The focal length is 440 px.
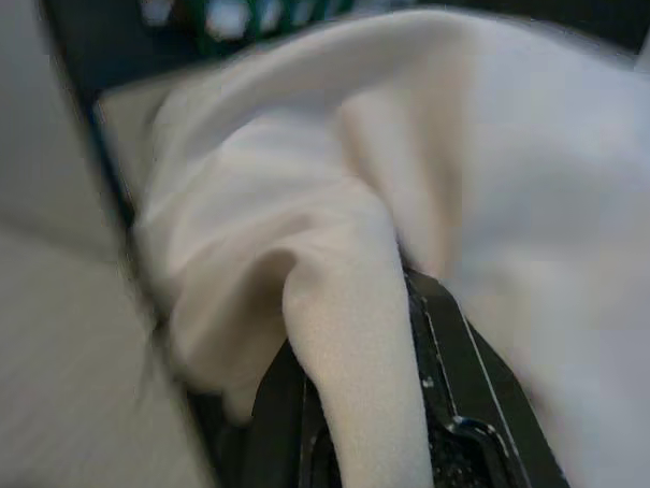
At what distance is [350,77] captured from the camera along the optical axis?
11.6cm

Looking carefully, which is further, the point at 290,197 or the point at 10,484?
the point at 10,484

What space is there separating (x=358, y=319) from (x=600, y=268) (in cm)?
5.6

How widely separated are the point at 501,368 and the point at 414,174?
5.1 cm

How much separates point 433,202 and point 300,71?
2.07 inches

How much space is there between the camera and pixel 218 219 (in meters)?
0.108

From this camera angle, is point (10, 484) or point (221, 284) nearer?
point (221, 284)

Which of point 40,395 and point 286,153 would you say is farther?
point 40,395

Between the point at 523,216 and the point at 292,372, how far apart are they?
5.9cm

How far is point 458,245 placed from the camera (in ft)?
0.302

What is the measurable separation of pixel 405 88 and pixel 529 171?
0.037 m

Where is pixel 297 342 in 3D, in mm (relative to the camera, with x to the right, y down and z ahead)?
(-4, 14, 63)

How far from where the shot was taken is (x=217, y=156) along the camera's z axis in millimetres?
117

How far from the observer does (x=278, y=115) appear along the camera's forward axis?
0.120 meters

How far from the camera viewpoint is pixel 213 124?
0.123 meters

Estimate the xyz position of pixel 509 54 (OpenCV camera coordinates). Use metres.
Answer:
(0.043, -0.045, 0.103)

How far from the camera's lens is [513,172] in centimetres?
9.4

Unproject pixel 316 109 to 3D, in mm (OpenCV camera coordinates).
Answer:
(-2, -37, 120)

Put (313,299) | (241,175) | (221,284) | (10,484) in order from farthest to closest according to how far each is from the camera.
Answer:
1. (10,484)
2. (241,175)
3. (221,284)
4. (313,299)

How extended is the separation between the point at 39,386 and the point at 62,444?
132 millimetres

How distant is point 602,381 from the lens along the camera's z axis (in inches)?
2.83

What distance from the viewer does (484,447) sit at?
0.056 meters

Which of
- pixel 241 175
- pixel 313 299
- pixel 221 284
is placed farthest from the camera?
pixel 241 175
